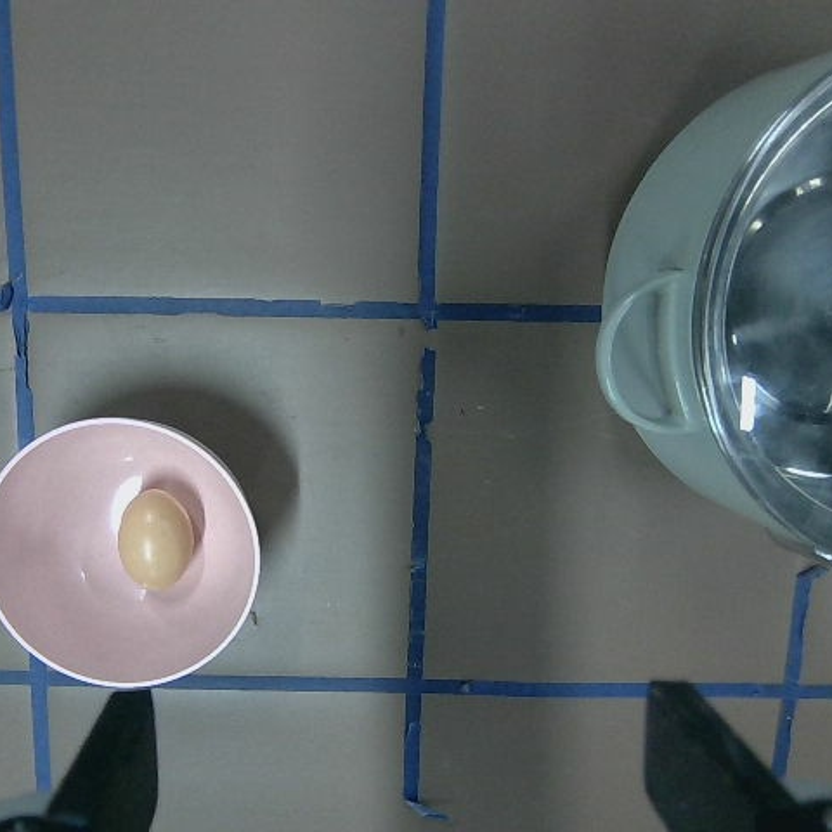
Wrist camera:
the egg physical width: 42 millimeters
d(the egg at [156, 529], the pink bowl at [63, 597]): 72 millimeters
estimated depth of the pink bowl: 468 millimeters
